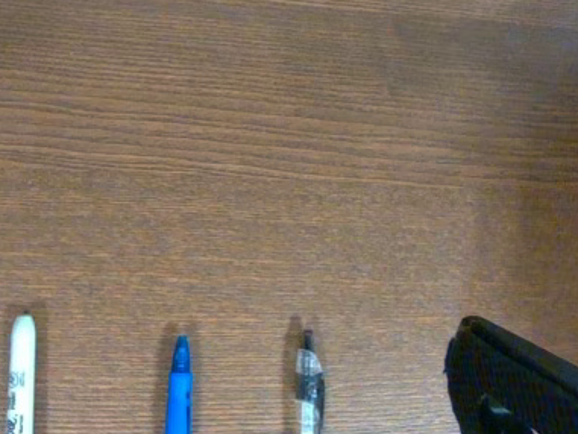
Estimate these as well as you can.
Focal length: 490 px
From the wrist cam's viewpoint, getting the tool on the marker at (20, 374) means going down.
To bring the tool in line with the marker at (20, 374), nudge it left.
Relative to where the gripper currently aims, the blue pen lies 0.7 inches to the left and 4.6 inches down.
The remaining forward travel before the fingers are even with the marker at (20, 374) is 3.6 inches.
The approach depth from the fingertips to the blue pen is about 3.7 inches.
